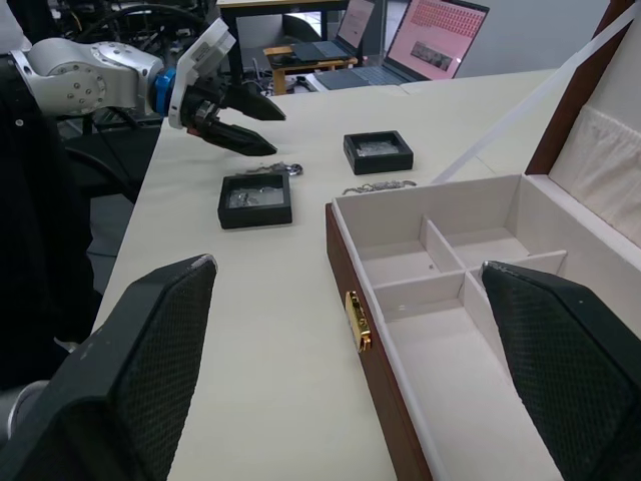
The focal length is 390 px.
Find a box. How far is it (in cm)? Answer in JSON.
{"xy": [366, 162], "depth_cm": 44.5}
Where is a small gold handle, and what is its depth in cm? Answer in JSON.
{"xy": [357, 318], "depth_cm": 21.9}
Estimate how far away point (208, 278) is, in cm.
9.4
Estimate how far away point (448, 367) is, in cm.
23.9
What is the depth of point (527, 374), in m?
0.08
